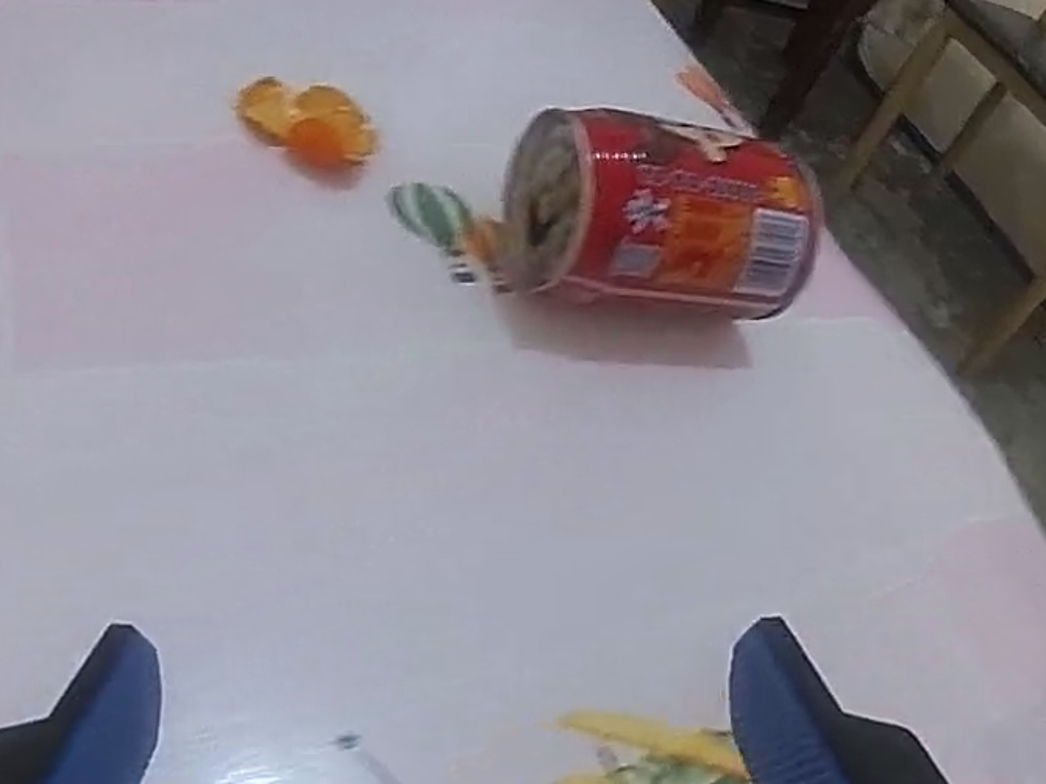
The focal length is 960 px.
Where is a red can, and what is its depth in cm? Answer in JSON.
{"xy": [620, 202], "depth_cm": 27.1}
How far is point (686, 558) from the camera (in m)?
0.265
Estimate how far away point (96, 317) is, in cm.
25.5
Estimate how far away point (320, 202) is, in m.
0.314
